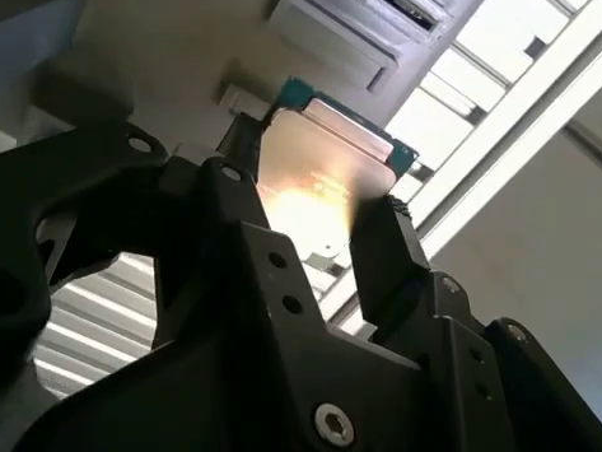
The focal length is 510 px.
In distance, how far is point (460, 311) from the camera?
11.1 centimetres

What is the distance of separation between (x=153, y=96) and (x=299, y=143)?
0.407 feet

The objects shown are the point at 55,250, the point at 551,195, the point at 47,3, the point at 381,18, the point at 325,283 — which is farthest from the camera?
the point at 551,195

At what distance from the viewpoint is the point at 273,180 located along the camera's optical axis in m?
0.145

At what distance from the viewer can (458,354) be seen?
9.0 cm

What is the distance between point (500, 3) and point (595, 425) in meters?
0.186

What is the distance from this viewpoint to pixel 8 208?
0.074 m

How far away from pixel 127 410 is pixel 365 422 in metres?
0.030

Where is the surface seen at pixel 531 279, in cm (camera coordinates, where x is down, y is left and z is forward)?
(14.4, -62.5, 137.0)

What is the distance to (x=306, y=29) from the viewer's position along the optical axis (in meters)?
0.209

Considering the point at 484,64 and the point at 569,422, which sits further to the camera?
the point at 484,64

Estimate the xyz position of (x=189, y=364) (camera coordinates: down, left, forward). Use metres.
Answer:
(0.020, 0.016, 0.072)

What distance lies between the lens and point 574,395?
9.9 centimetres

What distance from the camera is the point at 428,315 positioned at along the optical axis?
0.353 feet

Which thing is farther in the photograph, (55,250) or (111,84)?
(111,84)

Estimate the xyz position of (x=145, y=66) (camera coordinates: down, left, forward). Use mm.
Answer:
(-73, 71, 227)

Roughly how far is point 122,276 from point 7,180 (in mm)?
240

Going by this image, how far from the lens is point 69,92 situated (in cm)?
23.3

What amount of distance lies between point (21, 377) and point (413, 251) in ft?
0.306

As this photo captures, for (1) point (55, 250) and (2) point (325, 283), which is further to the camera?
(2) point (325, 283)

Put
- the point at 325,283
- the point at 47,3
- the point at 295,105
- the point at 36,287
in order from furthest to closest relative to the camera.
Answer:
1. the point at 325,283
2. the point at 47,3
3. the point at 295,105
4. the point at 36,287

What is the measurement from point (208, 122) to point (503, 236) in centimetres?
118.6

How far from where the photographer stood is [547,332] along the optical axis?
149.4 centimetres
